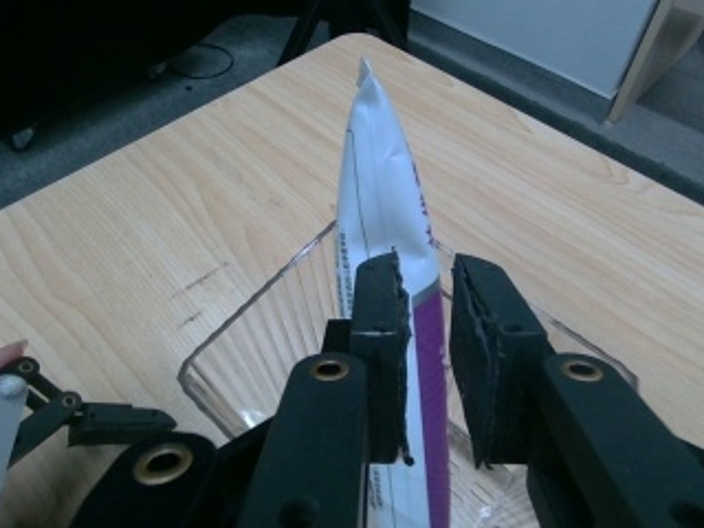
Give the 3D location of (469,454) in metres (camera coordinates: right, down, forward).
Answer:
(0.058, 0.093, 0.231)

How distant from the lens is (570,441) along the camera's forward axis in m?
0.059

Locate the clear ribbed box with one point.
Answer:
(249, 364)

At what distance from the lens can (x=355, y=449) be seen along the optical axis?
56 millimetres

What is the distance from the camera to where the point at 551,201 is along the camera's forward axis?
332 millimetres

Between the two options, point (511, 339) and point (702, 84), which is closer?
point (511, 339)

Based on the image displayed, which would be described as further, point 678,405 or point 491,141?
point 491,141

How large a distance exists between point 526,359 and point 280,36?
5.895 ft

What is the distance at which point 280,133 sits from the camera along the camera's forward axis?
38.8 centimetres

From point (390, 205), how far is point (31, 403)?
0.177m

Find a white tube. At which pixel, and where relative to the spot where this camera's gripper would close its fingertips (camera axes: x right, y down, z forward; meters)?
[386,210], offset (-0.006, -0.022, 0.026)

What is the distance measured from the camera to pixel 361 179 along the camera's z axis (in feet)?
0.461

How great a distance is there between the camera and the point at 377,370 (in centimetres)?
7.6

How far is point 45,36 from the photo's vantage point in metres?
1.198

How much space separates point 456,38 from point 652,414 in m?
1.630

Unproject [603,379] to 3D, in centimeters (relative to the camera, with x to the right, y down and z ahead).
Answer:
(3.6, 1.6, 6.5)

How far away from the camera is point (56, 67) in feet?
4.134

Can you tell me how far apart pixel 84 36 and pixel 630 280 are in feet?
4.672

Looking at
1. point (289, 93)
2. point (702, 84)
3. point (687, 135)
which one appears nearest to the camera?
point (289, 93)
